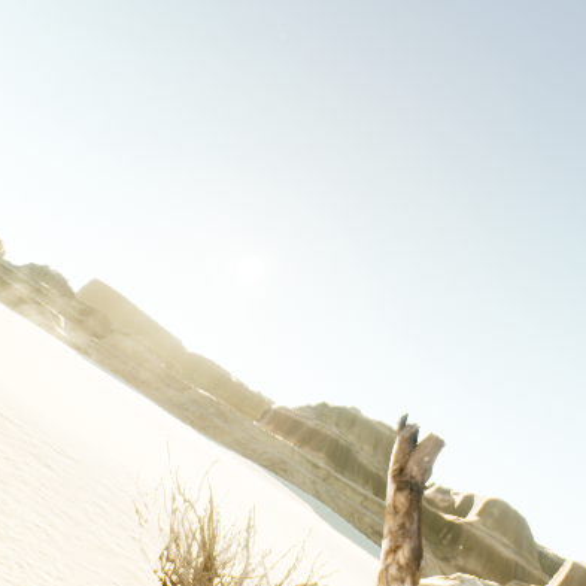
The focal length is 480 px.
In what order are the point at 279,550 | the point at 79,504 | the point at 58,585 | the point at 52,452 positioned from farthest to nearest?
the point at 279,550 → the point at 52,452 → the point at 79,504 → the point at 58,585

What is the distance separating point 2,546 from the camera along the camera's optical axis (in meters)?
3.20

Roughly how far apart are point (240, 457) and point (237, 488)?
58137mm

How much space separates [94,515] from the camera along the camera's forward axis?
17.1ft

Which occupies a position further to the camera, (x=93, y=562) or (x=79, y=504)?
(x=79, y=504)

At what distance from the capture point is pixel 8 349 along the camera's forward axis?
52.3ft

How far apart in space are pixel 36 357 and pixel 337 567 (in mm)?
15429

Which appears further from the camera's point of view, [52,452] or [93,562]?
[52,452]

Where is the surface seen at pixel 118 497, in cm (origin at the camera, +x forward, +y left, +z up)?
(666, 255, -291)

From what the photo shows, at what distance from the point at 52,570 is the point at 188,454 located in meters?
22.5

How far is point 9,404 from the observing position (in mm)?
7636

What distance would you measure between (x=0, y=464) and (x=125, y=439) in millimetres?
9401

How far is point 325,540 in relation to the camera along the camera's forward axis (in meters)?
29.9

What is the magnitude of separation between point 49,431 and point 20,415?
59cm

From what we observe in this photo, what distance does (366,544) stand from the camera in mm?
72650

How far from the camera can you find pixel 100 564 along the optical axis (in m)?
4.07

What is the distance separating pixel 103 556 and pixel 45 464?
6.80ft

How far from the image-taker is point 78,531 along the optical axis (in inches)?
174

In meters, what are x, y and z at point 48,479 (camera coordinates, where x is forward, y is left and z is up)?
(5.29, 2.88, -2.16)

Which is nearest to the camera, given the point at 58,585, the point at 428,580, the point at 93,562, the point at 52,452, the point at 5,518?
the point at 58,585

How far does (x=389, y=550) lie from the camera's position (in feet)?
11.4

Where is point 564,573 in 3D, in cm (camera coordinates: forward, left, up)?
(7805, -3864, -4083)

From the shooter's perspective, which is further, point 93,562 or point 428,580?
point 428,580
